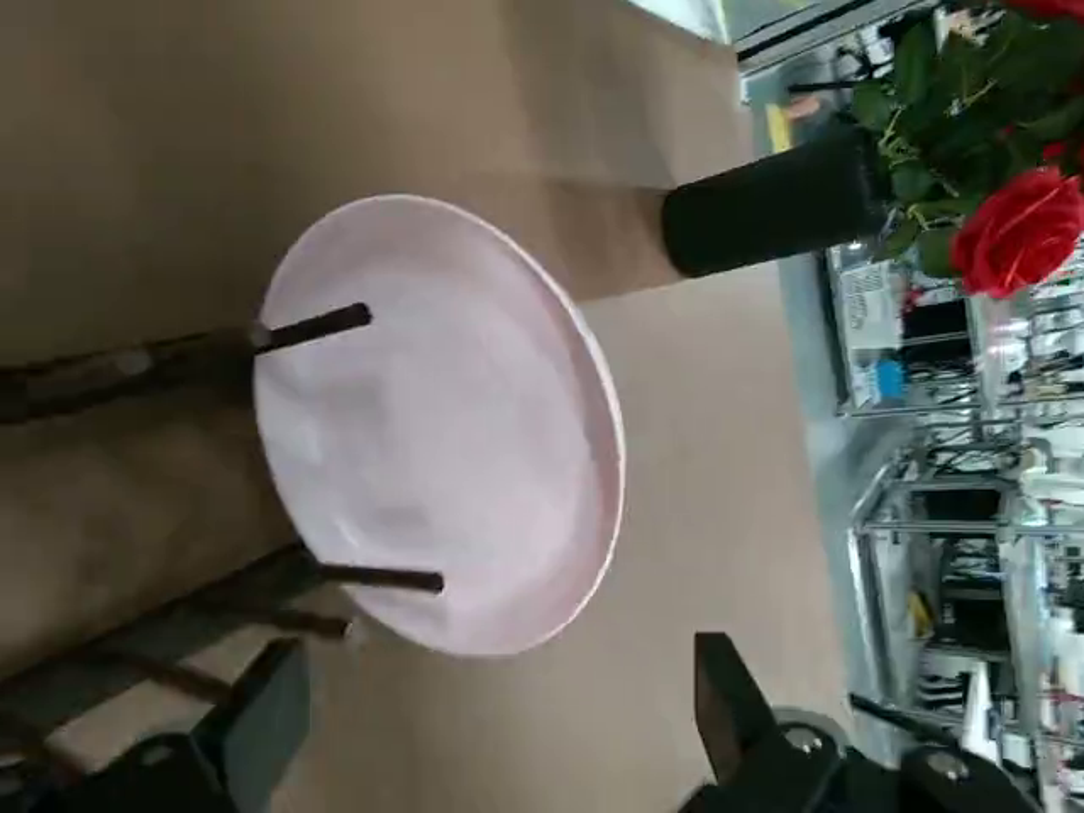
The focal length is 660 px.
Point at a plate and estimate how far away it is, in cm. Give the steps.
Position in the image: (446, 436)
Edges: (335, 213), (547, 637)
Size in pixels = sqrt((547 - 335)**2 + (637 - 213)**2) = 474 px
Actual size ~ 17.7 cm
Distance = focal length * actual size / size in pixels = 660 * 17.7 / 474 = 24.6 cm
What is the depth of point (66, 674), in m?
0.241
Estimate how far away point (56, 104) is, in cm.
26.3
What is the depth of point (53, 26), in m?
0.264
